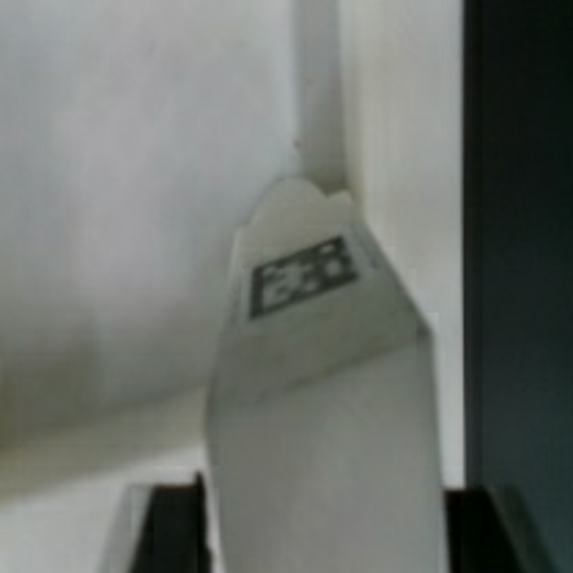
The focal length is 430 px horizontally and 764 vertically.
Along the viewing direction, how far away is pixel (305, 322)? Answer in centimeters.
7.0 centimeters
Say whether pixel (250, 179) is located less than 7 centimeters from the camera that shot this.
no
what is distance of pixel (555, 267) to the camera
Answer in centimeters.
15.4 centimeters
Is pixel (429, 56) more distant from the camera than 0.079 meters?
yes
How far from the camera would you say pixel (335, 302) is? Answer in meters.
0.073 meters
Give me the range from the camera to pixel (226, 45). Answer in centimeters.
13.4 centimeters
